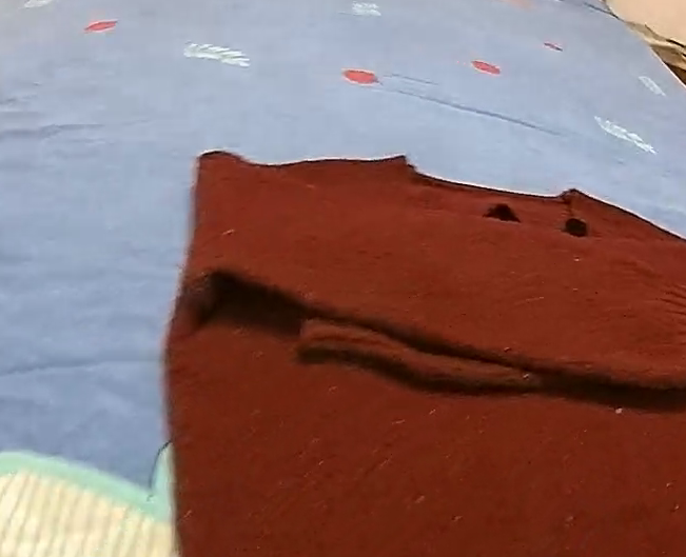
Point (647,271) is how far from the camera? Tell me briefly.
Answer:
0.515 m.
Tell me whether point (219,12) is closer to the camera than point (129,200).
Answer:
Nope.
Distance of point (203,290) from the lens? Answer in a sentence.
Answer:
It's 0.403 m away.
From where this photo was taken, how far away is point (211,283)? Tell me briefly.
Answer:
0.408 m, roughly.
